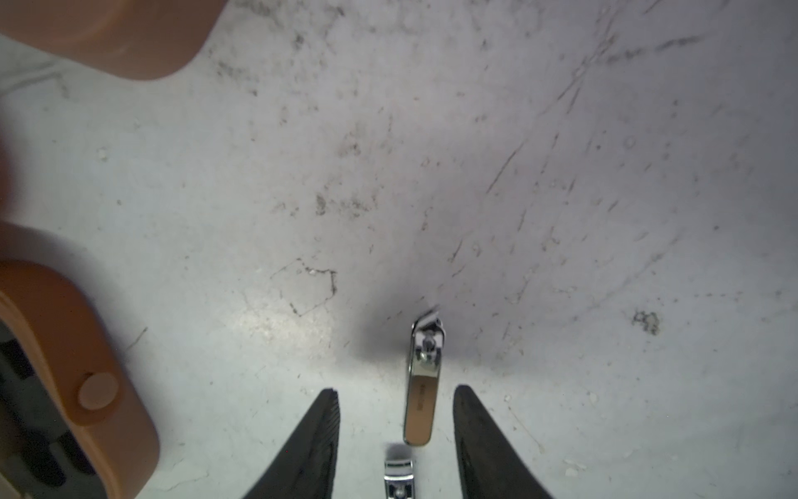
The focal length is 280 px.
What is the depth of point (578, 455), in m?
0.125
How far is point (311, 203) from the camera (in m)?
0.104
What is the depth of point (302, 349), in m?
0.115
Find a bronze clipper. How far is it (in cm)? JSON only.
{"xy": [419, 388], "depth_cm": 10.9}
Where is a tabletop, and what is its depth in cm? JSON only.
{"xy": [561, 173], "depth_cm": 10.2}
